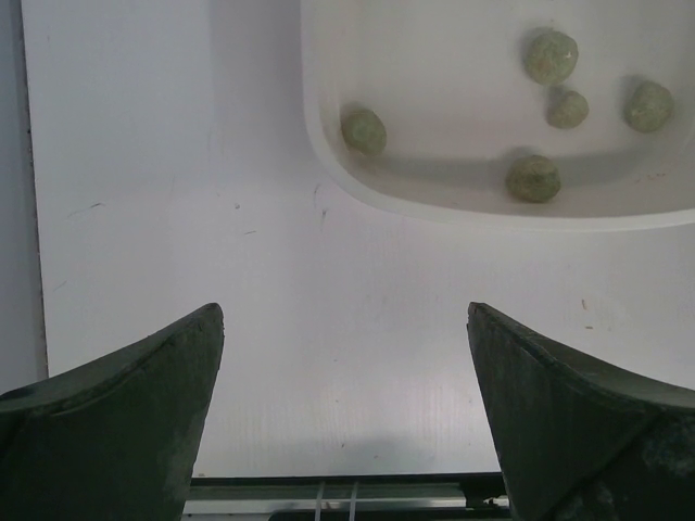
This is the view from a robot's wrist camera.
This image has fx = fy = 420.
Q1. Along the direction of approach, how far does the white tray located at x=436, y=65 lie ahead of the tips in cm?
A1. 22.7cm

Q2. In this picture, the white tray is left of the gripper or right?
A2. Right

